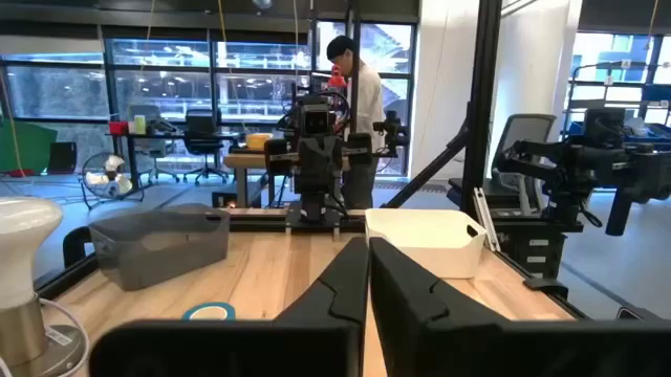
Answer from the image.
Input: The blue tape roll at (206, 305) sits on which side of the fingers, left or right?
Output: left
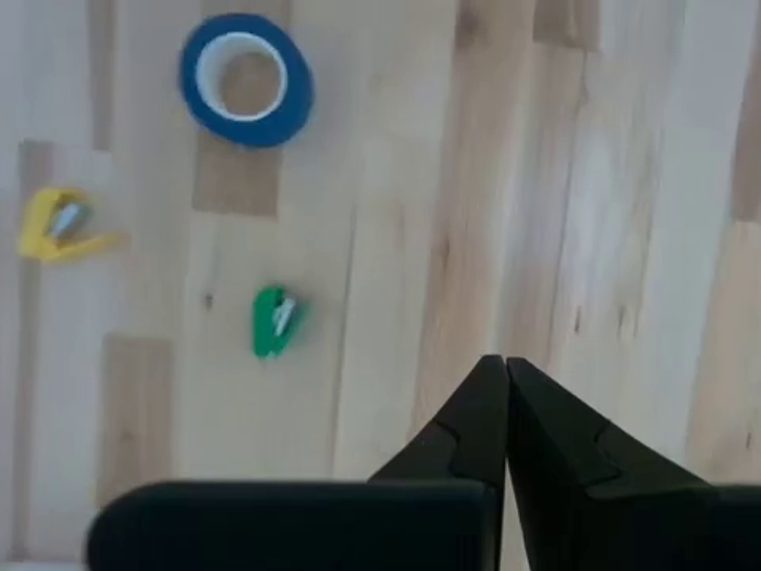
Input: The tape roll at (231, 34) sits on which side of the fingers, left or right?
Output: left
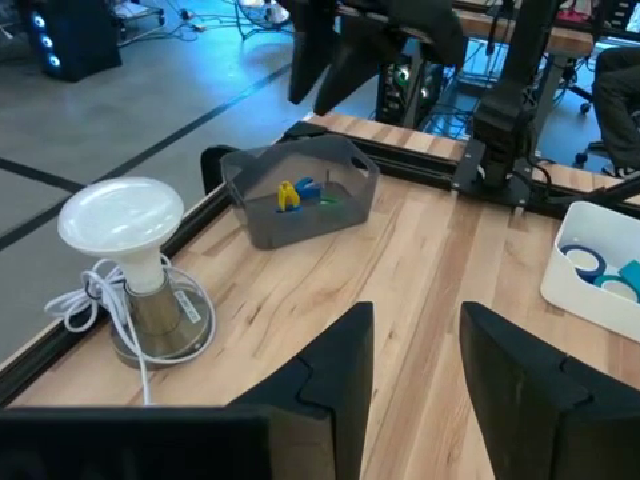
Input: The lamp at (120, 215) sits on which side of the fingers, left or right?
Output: left
